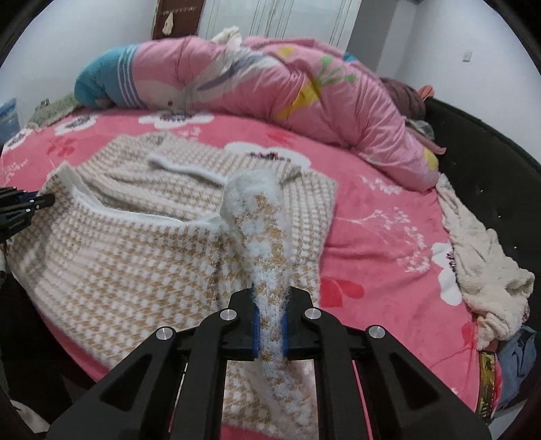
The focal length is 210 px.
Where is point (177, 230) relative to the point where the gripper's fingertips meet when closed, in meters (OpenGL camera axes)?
(-0.088, 0.031, -0.057)

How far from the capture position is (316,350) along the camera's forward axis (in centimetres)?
6.5

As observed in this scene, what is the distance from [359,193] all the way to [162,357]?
17.39 inches

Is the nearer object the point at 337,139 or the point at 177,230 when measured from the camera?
the point at 177,230

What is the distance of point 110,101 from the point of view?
1.901 ft

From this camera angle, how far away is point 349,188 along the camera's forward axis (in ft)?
1.371

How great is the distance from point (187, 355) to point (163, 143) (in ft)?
1.185

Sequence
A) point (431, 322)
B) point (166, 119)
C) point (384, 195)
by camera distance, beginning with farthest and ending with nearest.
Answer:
point (166, 119) > point (384, 195) > point (431, 322)

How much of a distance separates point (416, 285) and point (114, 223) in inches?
17.38

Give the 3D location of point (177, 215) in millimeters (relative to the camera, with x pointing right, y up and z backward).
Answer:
(-103, 10, -220)

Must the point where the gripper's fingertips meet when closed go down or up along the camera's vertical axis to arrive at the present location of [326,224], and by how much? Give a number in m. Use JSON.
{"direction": "up", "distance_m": 0.035}

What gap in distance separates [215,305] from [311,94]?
0.597m

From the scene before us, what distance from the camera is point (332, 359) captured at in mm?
53

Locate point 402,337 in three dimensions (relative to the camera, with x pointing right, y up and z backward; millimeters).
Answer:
(176, -148, -199)

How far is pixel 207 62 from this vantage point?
48.5cm

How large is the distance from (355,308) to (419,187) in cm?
52.4

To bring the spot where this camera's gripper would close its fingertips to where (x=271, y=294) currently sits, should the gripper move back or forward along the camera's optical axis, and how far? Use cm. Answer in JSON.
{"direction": "back", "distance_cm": 3.3}

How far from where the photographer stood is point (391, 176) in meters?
0.537

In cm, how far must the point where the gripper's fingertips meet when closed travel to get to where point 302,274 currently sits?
9.4

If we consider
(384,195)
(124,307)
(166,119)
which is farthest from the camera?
(166,119)

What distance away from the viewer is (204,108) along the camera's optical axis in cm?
61.9

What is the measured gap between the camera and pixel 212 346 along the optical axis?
0.060m

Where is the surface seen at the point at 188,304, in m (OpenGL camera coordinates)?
(-0.069, -0.070, -0.163)

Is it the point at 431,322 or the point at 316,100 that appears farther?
the point at 316,100

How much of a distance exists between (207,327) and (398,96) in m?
1.374

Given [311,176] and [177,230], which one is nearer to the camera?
[177,230]

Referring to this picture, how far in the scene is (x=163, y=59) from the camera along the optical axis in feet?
1.480
